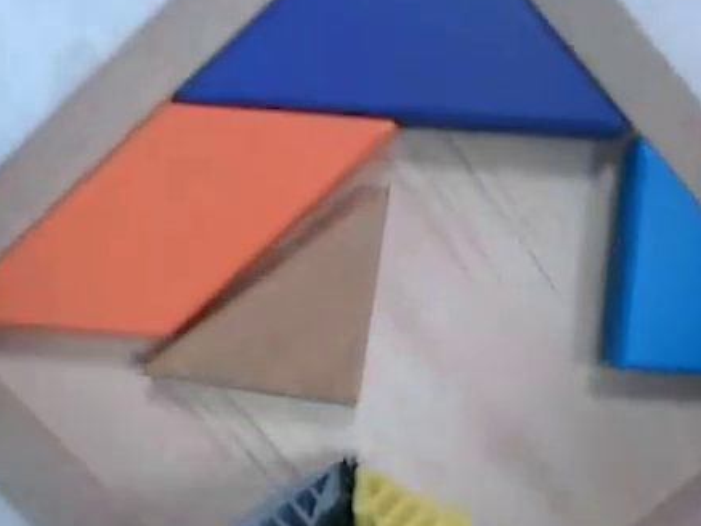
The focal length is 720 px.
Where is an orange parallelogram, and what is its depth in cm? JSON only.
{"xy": [170, 215], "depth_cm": 11.5}
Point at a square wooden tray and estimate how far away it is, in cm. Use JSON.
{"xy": [36, 457], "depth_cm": 12.1}
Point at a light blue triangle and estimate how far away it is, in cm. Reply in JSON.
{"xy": [690, 278], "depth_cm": 11.3}
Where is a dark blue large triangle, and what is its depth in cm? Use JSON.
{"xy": [403, 45], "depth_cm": 11.1}
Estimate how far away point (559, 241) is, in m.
0.12
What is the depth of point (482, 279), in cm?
12.2
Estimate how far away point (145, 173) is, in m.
0.11
